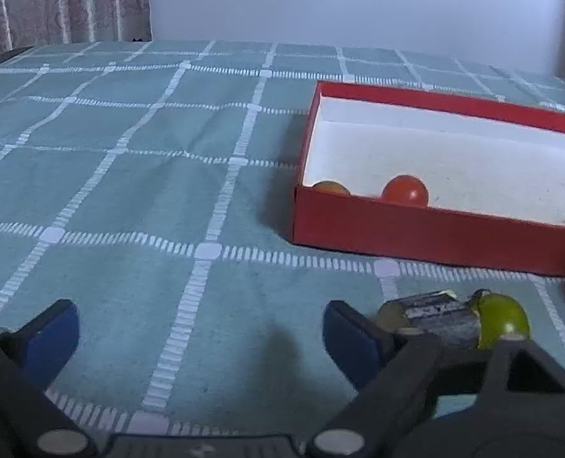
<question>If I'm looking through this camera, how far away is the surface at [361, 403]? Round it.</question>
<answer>The range from the camera to the surface at [361, 403] is 3 in.</answer>
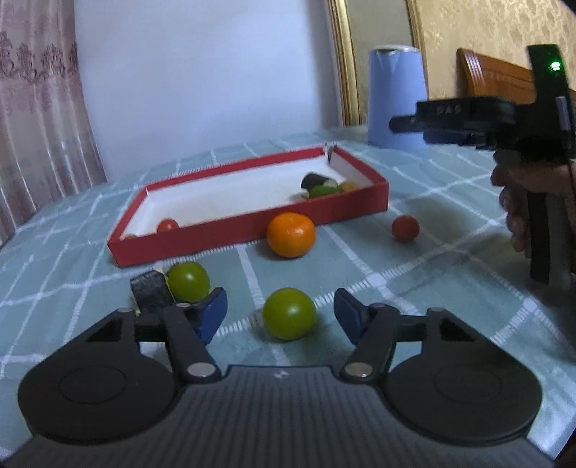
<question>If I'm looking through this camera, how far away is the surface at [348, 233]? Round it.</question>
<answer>The range from the camera to the surface at [348, 233] is 10 in.</answer>
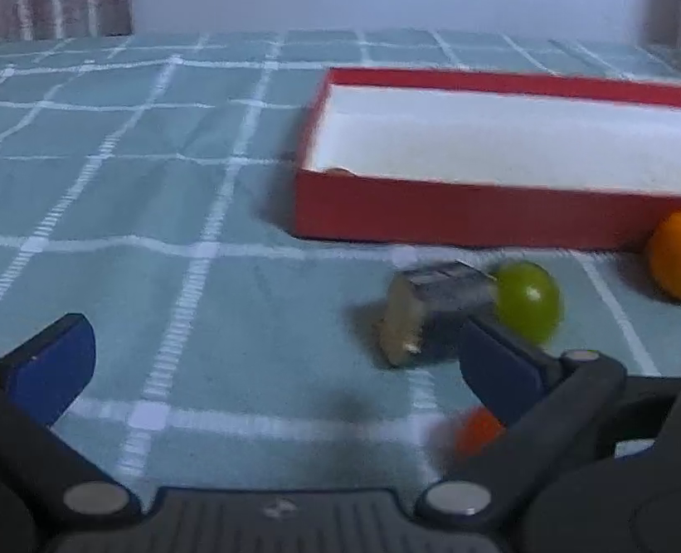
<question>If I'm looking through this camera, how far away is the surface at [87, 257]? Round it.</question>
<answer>The range from the camera to the surface at [87, 257] is 11 in.</answer>
